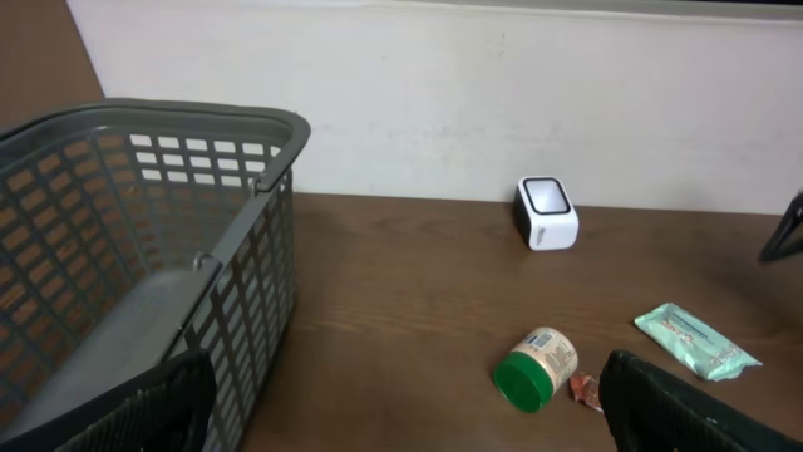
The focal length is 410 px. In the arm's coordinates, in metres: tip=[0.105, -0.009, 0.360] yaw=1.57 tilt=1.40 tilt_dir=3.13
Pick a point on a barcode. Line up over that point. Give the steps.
Barcode: at (540, 340)
Going straight down, the gripper lands: below the image
Offset right in the image: about 0.179 m
Offset up in the image: about 0.257 m
Image right, in the arm's axes = (cos(yaw), sin(yaw)) = (cos(1.57), sin(1.57)) = (0.001, 1.000)
Image up, in the arm's axes = (-sin(yaw), cos(yaw)) = (-1.000, 0.001)
Move = offset right * image right + offset up * image up = 0.179 * (0.001, 1.000) + 0.257 * (-1.000, 0.001) = (-0.257, 0.179) m
Goal = tip + move = (0.105, -0.009) + (-0.257, 0.179) = (-0.152, 0.170) m
Length of the move = sqrt((-0.257)^2 + 0.179^2) = 0.313 m
Lined up before the move (within 0.02 m)? 0.313 >= 0.02, so no
